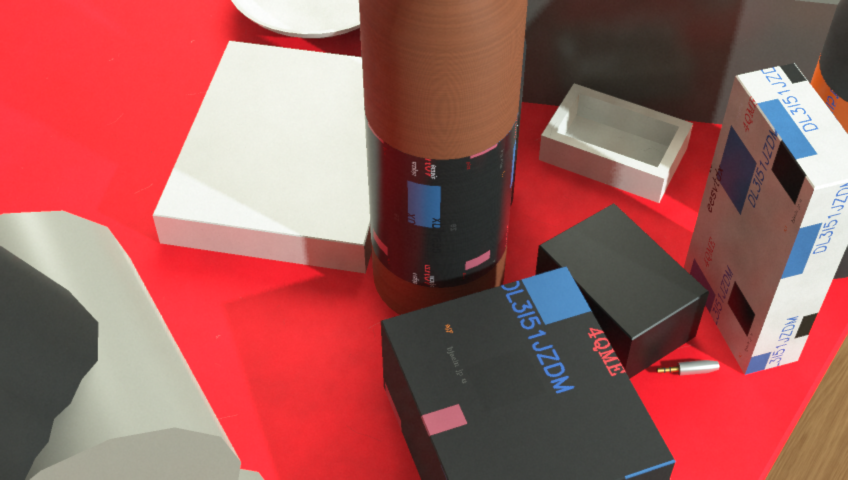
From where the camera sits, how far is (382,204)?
70.4 cm

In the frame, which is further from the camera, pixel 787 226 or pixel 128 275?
pixel 787 226

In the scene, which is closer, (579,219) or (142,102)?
(579,219)

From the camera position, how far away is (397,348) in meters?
0.672

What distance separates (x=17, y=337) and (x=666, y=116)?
63.3cm

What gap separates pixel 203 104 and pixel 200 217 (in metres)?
0.108

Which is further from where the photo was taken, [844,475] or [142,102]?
[844,475]

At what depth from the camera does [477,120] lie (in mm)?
634

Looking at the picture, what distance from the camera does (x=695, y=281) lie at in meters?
0.731

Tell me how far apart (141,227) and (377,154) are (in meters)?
0.228

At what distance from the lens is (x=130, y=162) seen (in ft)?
2.830

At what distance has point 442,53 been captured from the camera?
0.592 m

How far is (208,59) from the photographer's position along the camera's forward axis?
3.063ft

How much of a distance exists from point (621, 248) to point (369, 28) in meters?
0.236

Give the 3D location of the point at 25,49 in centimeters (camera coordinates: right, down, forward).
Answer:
(-31.5, -15.1, 94.1)

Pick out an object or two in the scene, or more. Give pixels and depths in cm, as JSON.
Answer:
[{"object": "box", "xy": [628, 286], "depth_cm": 72.9}]

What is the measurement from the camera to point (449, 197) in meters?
0.675

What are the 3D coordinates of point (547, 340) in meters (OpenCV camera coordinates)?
(0.070, 0.057, 0.675)
